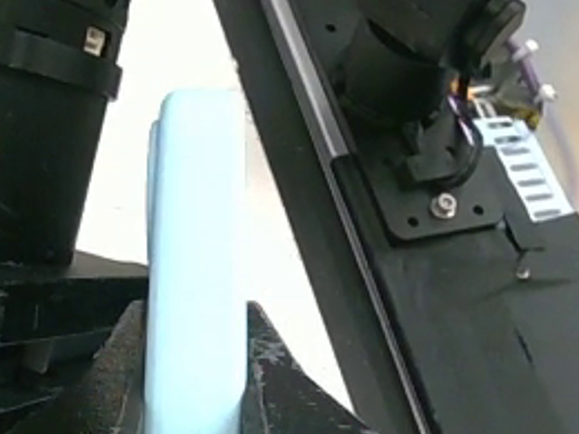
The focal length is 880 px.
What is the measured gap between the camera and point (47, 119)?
0.15 m

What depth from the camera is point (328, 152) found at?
0.51 meters

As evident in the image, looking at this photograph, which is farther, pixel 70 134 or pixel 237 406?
pixel 70 134

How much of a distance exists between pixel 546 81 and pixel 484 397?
0.748ft

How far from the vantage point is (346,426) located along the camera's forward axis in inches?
3.65

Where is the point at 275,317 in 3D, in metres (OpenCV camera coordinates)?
(-0.008, 0.051, 0.449)

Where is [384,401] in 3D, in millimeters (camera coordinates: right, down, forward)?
(46, 92, 440)

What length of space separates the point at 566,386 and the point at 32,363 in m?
0.37

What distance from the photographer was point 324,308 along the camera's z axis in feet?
1.51

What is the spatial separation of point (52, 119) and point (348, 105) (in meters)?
0.38

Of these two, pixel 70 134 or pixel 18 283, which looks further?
pixel 70 134

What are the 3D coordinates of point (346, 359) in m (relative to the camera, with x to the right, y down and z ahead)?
(0.028, 0.072, 0.447)

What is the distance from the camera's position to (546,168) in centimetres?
53.4

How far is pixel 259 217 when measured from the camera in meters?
0.48

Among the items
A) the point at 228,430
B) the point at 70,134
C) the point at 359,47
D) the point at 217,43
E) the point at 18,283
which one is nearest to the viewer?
the point at 228,430

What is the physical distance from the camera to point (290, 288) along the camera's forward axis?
0.46 meters

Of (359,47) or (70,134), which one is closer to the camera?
(70,134)

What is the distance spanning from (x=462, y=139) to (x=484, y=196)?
0.04 meters

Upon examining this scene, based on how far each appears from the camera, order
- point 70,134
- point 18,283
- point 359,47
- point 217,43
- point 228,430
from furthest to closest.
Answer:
point 217,43
point 359,47
point 70,134
point 18,283
point 228,430

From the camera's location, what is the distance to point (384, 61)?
47.6 cm

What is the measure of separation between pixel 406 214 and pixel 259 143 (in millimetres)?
92

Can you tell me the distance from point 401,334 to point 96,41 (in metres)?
0.33

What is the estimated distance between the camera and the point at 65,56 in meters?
0.14
